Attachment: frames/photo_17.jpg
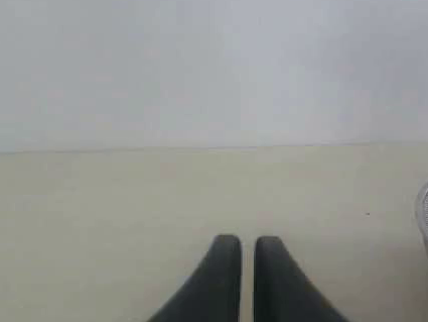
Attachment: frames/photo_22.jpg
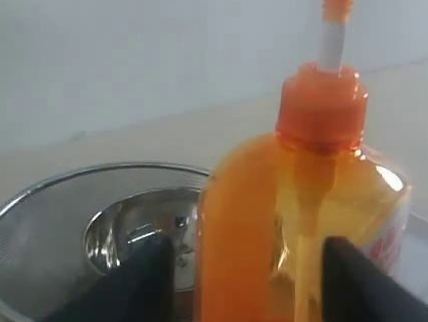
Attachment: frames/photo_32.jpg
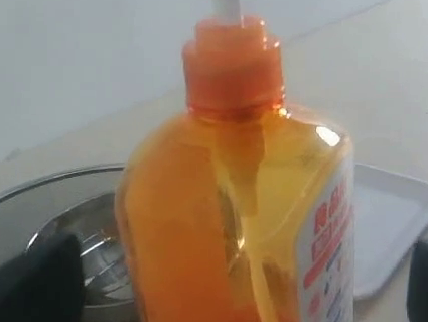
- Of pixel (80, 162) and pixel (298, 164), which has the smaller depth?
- Pixel (298, 164)
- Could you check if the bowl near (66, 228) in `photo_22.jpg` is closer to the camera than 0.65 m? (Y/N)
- Y
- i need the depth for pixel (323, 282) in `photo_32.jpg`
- 0.178 m
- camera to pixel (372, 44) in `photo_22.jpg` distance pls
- 1.000 m
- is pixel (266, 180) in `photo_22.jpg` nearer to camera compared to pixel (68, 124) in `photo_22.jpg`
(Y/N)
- Y
